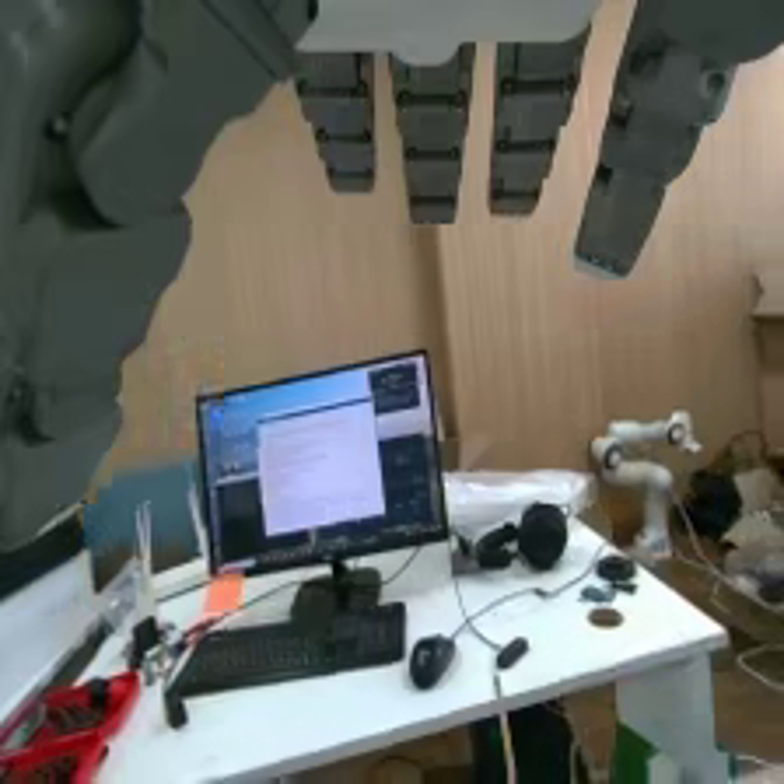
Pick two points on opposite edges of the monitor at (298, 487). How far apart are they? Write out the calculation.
Real size ≈ 54.0 cm
Edge pixels: (203, 498), (440, 472)
Apparent size = √((440 − 203)² + (498 − 472)²) = 238 px
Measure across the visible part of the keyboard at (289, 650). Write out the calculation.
Real size ≈ 43.3 cm
Edge pixels: (187, 667), (405, 632)
Apparent size = √((405 − 187)² + (667 − 632)²) = 221 px
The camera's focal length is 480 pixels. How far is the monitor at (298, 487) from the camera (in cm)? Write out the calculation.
Distance = focal length × real size ÷ apparent size = 480 × 54.0 ÷ 238 = 108.9 cm
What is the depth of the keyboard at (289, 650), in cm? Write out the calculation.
Distance = focal length × real size ÷ apparent size = 480 × 43.3 ÷ 221 = 94.0 cm
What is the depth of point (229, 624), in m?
1.081
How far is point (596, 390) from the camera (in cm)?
278.5
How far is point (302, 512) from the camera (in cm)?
107.9
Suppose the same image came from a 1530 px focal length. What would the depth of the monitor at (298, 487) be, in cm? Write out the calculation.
Distance = focal length × real size ÷ apparent size = 1530 × 54.0 ÷ 238 = 347.1 cm
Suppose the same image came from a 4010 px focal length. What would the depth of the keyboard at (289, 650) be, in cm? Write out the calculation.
Distance = focal length × real size ÷ apparent size = 4010 × 43.3 ÷ 221 = 785.7 cm
